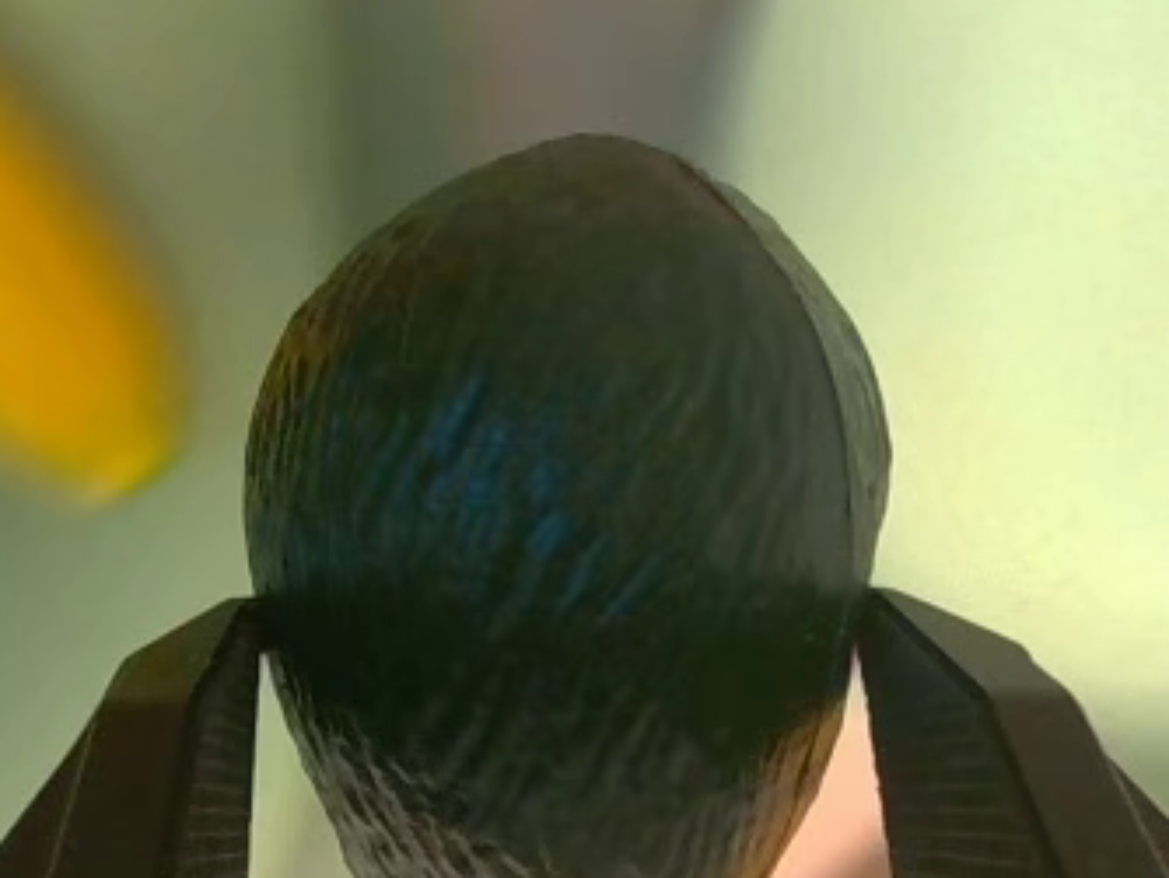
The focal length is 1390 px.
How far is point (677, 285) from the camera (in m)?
0.118
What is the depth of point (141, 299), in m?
0.200
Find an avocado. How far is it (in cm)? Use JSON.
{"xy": [565, 578], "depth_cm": 11.3}
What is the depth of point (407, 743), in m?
0.124
